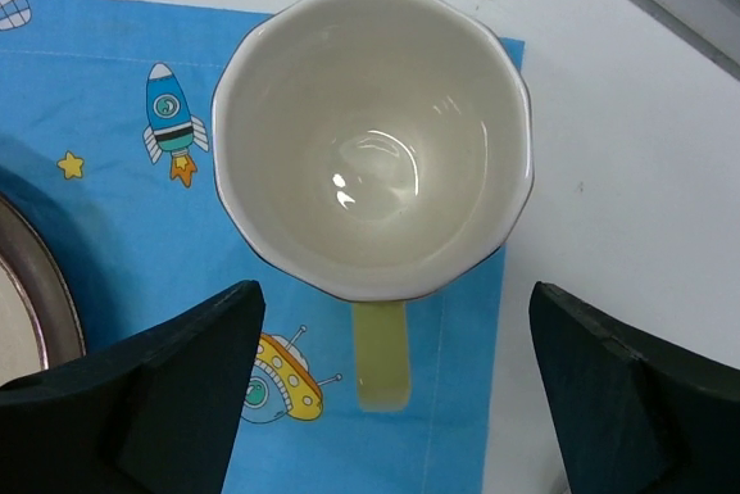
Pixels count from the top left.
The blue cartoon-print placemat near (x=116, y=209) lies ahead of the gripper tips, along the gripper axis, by 7.3 centimeters.
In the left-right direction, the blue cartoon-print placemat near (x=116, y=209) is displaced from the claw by 12.8 centimeters left.
